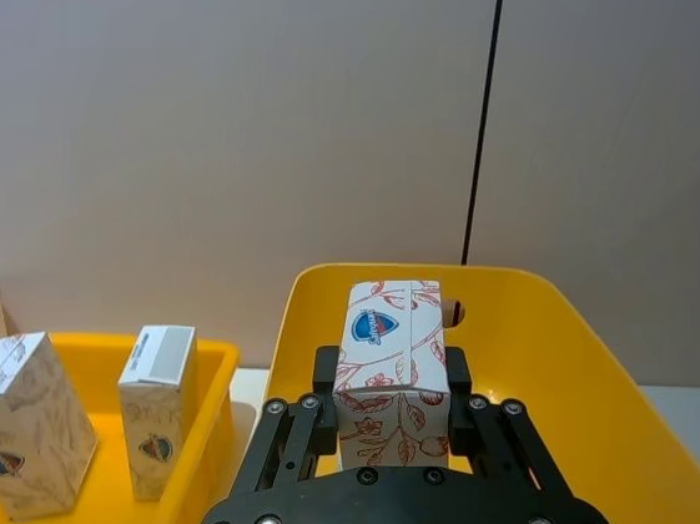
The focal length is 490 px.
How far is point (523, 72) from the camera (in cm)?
34.5
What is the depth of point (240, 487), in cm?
12.4
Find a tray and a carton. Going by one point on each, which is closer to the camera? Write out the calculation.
Tray: at (530, 348), depth ≈ 40.0 cm
Carton: at (389, 388), depth ≈ 14.9 cm
Depths: 14.9 < 40.0
Closer: carton
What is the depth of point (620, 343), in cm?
44.5
